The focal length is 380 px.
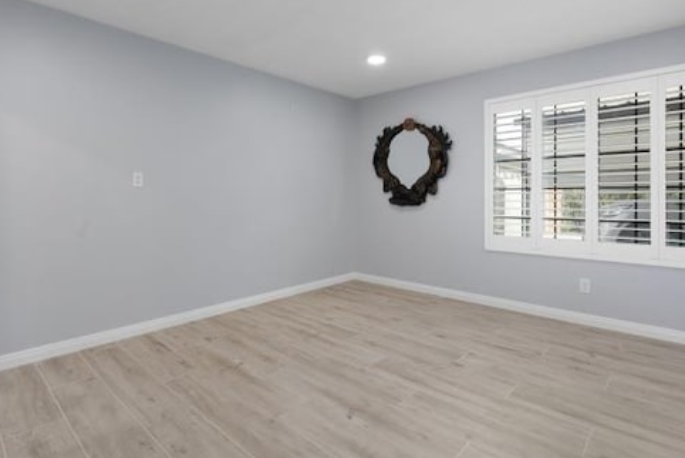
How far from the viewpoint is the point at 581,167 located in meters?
3.52

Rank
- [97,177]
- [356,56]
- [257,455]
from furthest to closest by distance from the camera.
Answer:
[356,56], [97,177], [257,455]

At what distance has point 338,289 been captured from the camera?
498 centimetres

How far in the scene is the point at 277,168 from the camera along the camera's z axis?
4442 millimetres

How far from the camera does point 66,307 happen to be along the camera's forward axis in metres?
2.98

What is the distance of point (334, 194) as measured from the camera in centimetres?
518

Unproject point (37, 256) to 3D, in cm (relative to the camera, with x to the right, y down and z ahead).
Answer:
(-223, 19, 282)

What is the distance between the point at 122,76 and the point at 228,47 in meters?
0.95

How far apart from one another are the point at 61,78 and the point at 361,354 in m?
3.11

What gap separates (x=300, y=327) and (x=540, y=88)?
3.33 m

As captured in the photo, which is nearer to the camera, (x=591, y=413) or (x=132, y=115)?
(x=591, y=413)

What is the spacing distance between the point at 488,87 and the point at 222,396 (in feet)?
12.7

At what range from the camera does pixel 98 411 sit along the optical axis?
7.31ft

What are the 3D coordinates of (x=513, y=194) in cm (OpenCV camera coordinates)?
(182, -38, 400)

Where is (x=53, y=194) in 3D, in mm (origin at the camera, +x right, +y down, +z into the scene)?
(-2175, -272, 2851)

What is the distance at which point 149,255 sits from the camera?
3.42m

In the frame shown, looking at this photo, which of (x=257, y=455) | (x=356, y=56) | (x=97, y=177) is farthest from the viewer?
(x=356, y=56)

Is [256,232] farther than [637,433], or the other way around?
[256,232]

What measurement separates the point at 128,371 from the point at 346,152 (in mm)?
3647

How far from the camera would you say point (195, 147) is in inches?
144

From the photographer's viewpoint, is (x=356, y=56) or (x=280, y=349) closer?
(x=280, y=349)

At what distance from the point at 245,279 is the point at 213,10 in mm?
2615

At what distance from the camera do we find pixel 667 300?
3198mm
